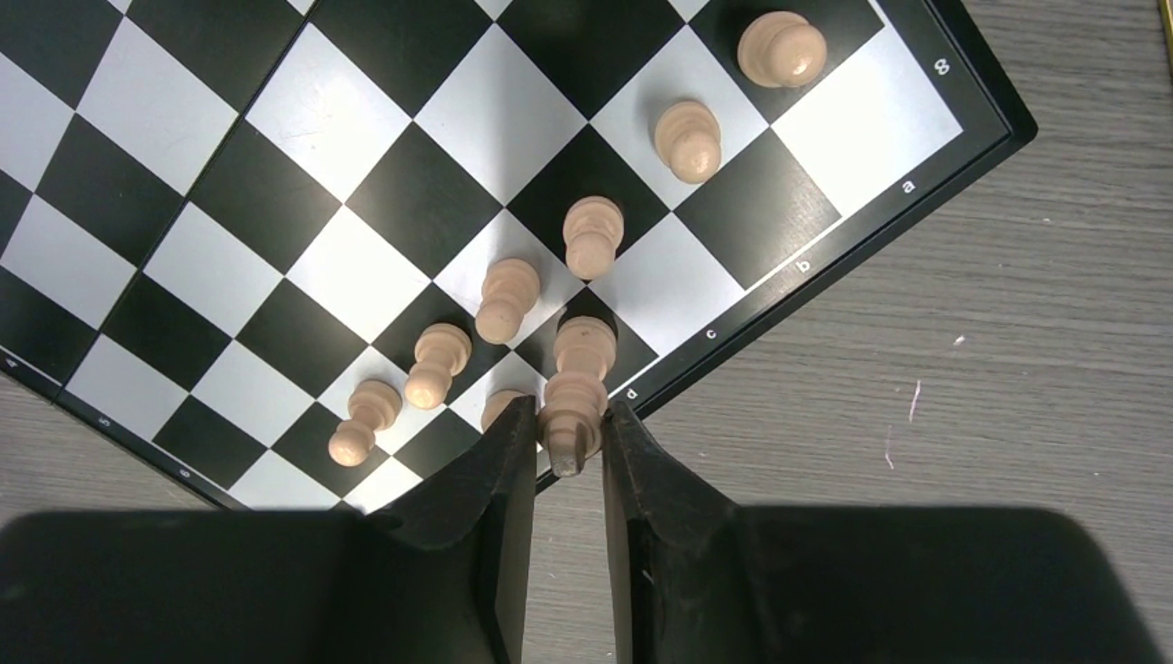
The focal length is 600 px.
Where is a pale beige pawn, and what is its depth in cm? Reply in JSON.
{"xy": [376, 404], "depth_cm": 18.5}
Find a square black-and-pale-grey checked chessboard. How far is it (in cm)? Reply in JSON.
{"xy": [282, 159], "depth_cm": 15.8}
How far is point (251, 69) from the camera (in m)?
0.15
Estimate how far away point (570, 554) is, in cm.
24.9
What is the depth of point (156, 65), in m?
0.15
